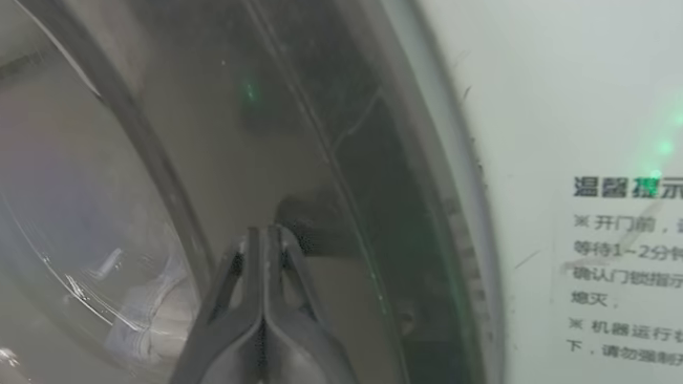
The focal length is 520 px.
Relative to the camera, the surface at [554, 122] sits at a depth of 9.4 cm.
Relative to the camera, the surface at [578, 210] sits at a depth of 9.9 cm.
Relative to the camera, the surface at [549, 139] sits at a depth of 9.5 cm.
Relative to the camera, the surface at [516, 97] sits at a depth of 9.3 cm.
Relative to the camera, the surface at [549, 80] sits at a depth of 9.1 cm.
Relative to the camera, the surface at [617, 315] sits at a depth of 10.5 cm.
